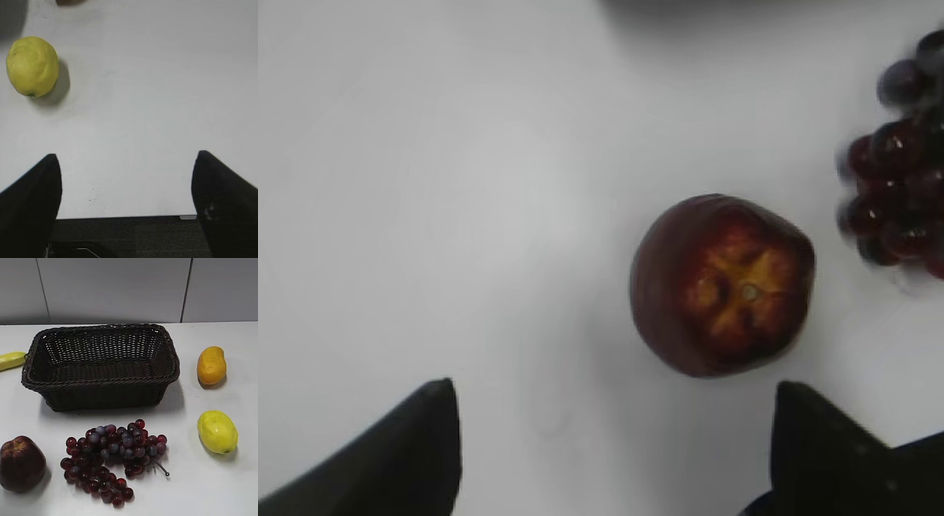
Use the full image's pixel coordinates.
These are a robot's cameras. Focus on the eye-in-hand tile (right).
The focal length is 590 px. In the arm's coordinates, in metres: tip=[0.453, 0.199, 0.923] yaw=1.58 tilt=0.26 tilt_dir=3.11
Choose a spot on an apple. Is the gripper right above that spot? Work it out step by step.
Apple: pixel (723, 285)
Going straight down, the gripper lands at: (602, 297)
Error right in the picture ≈ 0.041 m
Error up in the picture ≈ 0.016 m
Picture right, in the arm's axes = (cos(yaw), sin(yaw)) = (cos(1.58), sin(1.58)) = (-0.009, 1.000)
Picture up, in the arm's axes = (-sin(yaw), cos(yaw)) = (-1.000, -0.009)
Move = error right × picture right + error up × picture up = 0.041 × (-0.009, 1.000) + 0.016 × (-1.000, -0.009) = (-0.016, 0.041) m
New position = tip + move = (0.453, 0.199) + (-0.016, 0.041) = (0.437, 0.240) m
Distance to move = √((-0.016)² + 0.041²) = 0.044 m
Lined up (within 0.02 m)? 0.044 ≥ 0.02, so no
